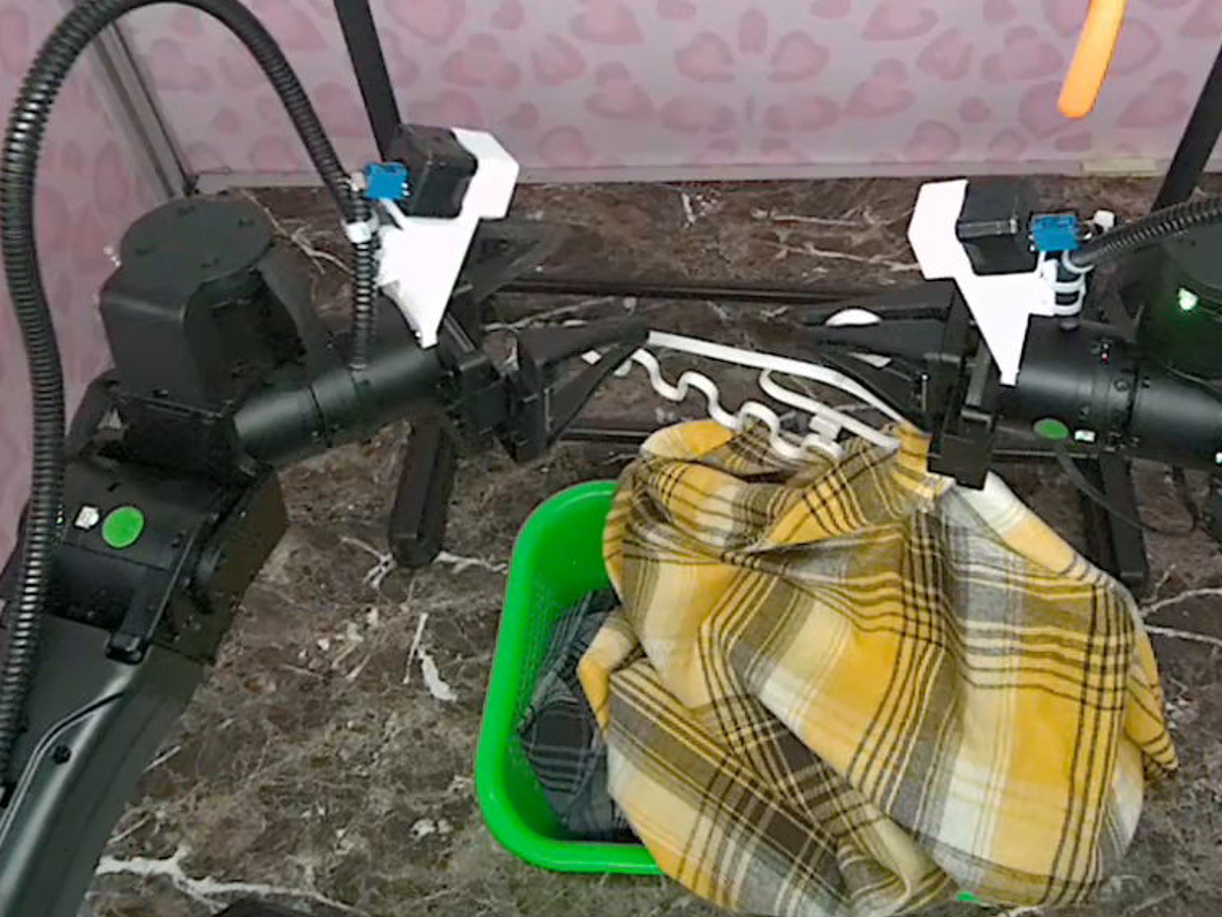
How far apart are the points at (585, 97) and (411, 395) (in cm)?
69.8
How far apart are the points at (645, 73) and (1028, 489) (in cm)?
53.0
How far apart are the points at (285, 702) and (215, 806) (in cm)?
8.1
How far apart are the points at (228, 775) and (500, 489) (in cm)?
28.8
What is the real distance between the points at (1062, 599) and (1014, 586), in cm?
2.5
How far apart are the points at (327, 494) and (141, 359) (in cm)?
58.4
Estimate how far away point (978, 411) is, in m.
0.52
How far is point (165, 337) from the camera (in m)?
0.44
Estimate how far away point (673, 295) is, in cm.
115.4
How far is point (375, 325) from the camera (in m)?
0.54
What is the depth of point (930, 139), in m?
1.26
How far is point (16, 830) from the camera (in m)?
0.41
